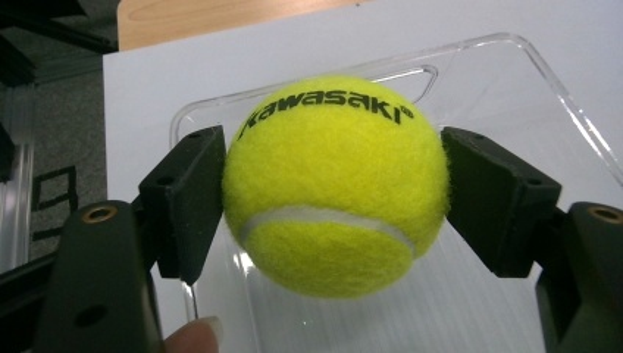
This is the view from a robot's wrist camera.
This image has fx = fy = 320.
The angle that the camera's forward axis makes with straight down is 22°.
